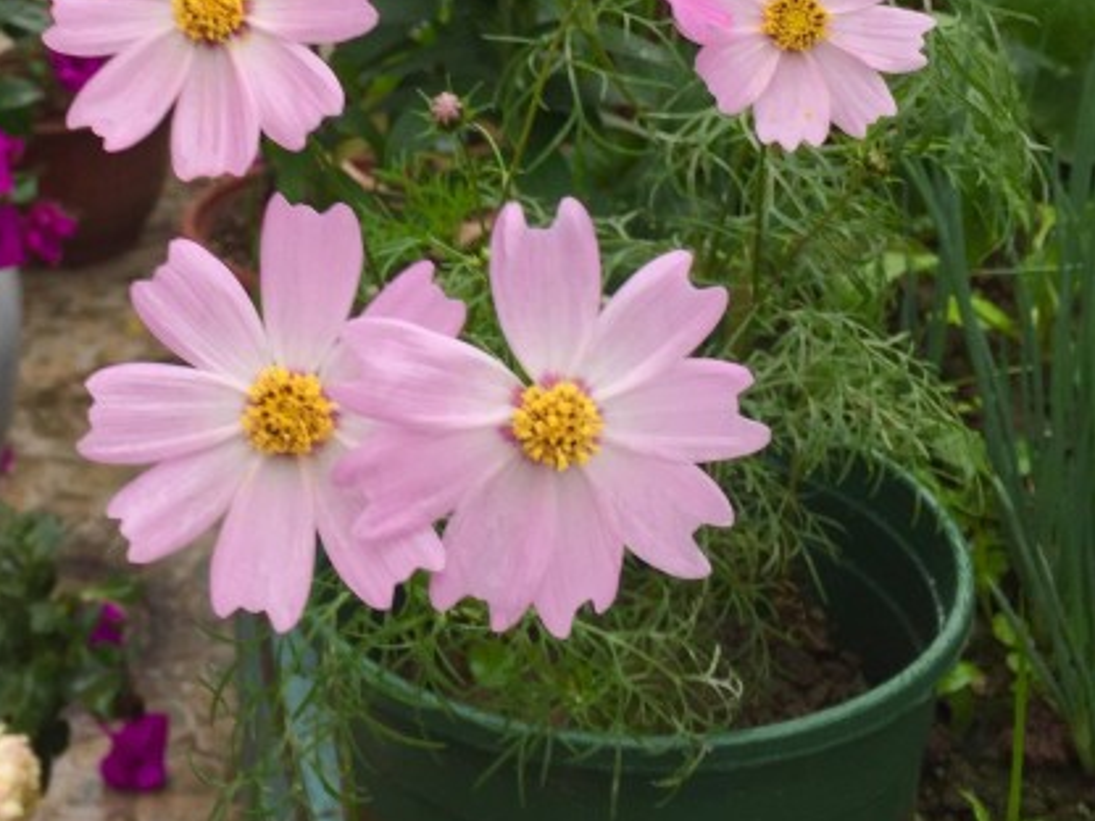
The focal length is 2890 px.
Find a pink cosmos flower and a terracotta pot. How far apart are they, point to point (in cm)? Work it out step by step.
Pink cosmos flower: at (259, 417), depth ~ 59.1 cm
Terracotta pot: at (98, 185), depth ~ 178.4 cm
Offset in the image plane ~ 12.0 cm
Depth offset = 178.4 - 59.1 = 119.3 cm
Total distance = sqrt(offset in the image plane**2 + depth offset**2) = sqrt(12.0**2 + 119.3**2) = 119.9 cm
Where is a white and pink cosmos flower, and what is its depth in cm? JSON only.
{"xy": [554, 427], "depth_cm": 56.8}
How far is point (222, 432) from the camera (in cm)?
59.4
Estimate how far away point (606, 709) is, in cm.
71.1
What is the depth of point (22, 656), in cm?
103.4
